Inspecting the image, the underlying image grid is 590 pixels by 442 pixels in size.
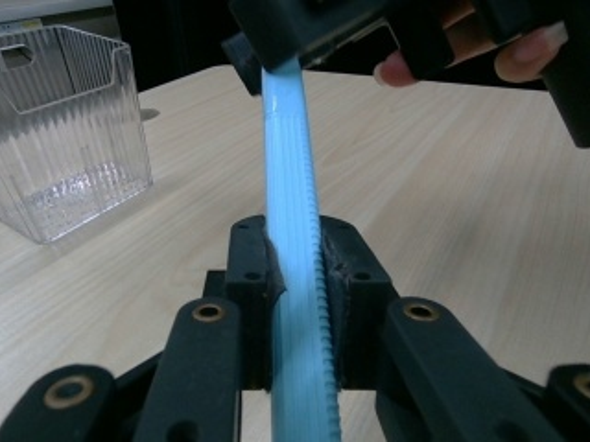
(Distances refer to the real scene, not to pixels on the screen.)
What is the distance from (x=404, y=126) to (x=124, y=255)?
29.0cm

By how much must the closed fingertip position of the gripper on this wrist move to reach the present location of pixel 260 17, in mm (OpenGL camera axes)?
(-10, 66, -3)

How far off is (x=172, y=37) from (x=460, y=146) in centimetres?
119.4

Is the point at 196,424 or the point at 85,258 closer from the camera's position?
the point at 196,424

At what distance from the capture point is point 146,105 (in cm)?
49.3

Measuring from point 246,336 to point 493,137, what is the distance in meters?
0.364

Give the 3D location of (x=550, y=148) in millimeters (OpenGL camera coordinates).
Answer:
(211, 61, -351)

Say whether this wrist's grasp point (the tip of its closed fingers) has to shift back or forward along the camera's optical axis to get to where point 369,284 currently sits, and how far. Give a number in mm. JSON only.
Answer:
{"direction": "back", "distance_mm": 38}

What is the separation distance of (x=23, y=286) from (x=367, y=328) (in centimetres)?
21.0

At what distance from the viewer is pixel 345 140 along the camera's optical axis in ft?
1.228

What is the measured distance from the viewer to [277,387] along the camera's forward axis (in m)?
0.076

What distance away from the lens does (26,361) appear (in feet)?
0.541

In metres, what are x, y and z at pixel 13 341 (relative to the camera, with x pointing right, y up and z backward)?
(-0.132, -0.057, -0.174)

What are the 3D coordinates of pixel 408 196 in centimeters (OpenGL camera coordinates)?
(7.9, 1.8, -28.9)

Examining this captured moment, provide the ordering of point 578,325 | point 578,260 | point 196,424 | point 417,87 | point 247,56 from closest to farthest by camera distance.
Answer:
point 196,424 → point 247,56 → point 578,325 → point 578,260 → point 417,87

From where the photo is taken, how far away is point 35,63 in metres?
0.277

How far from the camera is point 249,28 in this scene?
0.382ft

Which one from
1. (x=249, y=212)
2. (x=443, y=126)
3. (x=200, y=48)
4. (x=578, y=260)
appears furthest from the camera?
(x=200, y=48)

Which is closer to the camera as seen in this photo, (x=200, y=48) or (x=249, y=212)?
(x=249, y=212)

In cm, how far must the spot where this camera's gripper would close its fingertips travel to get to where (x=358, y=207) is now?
17.0

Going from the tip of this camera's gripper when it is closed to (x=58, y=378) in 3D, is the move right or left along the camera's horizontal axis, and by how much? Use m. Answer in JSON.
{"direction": "left", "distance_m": 0.034}

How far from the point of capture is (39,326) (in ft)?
0.598

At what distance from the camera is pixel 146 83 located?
4.420 ft

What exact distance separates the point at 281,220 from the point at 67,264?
18.5 cm

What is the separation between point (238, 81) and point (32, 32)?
329 mm

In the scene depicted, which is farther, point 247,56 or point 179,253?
point 179,253

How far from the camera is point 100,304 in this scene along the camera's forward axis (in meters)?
0.196
